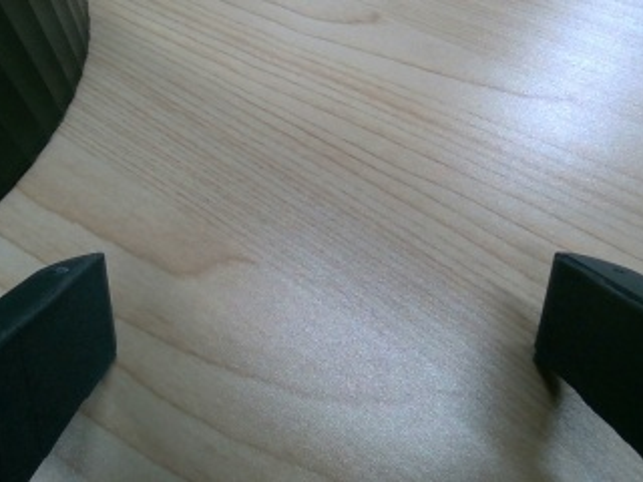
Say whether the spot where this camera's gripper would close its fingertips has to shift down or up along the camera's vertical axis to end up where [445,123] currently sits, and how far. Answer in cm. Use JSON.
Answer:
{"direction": "up", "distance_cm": 4.0}

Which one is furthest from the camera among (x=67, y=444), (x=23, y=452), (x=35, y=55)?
(x=35, y=55)

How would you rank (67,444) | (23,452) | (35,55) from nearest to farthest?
(23,452) < (67,444) < (35,55)

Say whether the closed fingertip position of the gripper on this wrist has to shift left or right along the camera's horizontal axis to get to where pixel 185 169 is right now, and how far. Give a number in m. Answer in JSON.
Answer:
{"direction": "left", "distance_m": 0.037}

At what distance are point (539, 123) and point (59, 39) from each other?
5.37 inches

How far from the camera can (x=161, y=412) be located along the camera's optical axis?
8.8cm

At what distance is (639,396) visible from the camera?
0.07m

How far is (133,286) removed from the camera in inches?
3.92

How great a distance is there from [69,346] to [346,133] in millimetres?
87

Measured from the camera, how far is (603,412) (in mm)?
74

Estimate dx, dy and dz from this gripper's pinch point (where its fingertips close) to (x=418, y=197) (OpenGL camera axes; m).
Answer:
(0.025, 0.018, -0.002)

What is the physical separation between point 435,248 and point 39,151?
108 millimetres

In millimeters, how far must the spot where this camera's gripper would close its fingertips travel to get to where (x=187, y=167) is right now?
45

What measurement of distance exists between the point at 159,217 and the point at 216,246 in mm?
17

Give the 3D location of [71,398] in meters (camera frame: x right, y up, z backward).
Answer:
(-0.041, -0.026, -0.068)

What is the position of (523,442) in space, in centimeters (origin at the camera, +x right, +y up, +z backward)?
(4.0, -4.0, -9.0)

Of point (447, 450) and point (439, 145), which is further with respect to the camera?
point (439, 145)

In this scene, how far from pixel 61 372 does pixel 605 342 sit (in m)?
0.09

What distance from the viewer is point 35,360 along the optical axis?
0.192ft

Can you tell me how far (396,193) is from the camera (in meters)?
0.12

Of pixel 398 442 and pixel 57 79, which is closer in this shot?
pixel 398 442

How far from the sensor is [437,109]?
0.424 ft

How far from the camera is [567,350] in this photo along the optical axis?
0.262 feet

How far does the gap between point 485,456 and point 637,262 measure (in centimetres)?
6.1

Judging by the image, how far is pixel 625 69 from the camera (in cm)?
14.0

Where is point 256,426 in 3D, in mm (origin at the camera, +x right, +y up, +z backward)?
(-13, -38, -88)
